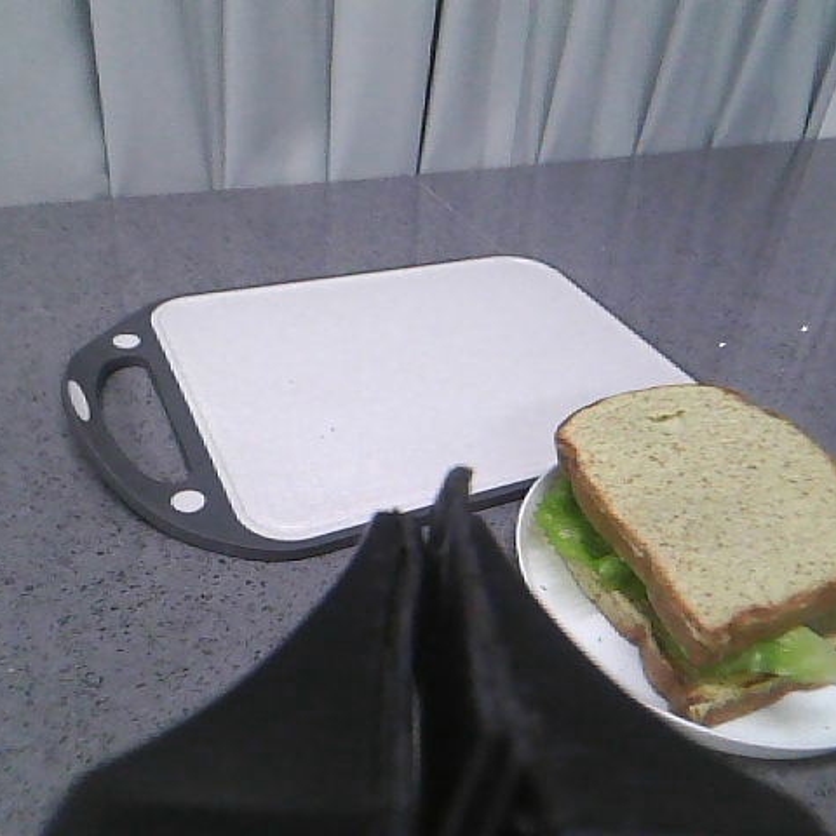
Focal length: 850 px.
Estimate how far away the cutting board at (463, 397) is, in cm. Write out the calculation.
Physical size ≈ 35.9 cm
Edges: (80, 447), (680, 370)
Size in the image = √((680 − 80)² + (447 − 370)²) = 605 px
Distance from the camera = focal length × physical size / size in the image = 850 × 35.9 / 605 = 50.4 cm
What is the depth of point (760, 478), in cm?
36.8
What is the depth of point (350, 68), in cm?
72.7
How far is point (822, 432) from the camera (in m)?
0.524
